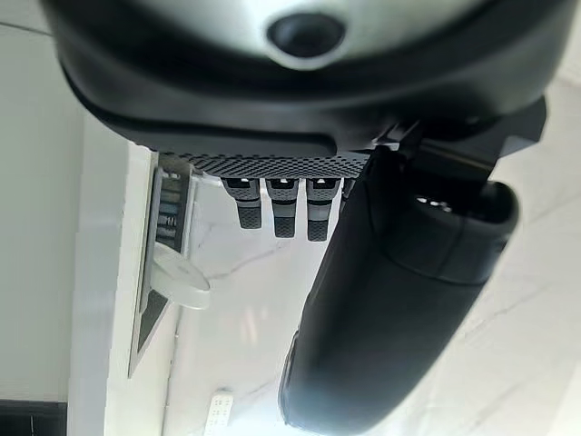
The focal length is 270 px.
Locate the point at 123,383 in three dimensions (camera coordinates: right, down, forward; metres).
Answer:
(-0.215, 0.181, 0.325)

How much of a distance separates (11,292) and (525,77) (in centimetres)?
39.4

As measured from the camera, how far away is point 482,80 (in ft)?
0.145

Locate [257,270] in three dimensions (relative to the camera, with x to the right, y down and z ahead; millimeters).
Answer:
(-141, 119, 812)

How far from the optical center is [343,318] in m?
0.062

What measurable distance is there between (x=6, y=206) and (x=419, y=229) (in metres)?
0.351

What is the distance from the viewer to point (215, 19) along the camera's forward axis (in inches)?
1.64

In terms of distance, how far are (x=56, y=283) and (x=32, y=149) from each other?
0.412 feet

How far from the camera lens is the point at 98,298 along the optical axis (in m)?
0.254

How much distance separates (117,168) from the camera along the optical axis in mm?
237

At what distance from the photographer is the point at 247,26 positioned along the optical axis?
42mm

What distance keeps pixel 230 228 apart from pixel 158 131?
0.723 metres

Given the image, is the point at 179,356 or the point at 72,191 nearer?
the point at 72,191

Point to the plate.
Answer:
(177, 277)

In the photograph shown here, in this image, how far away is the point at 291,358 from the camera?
0.276 ft

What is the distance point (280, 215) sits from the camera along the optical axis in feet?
0.627

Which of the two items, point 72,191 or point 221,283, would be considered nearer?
point 72,191

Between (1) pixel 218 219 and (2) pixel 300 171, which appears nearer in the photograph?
(2) pixel 300 171
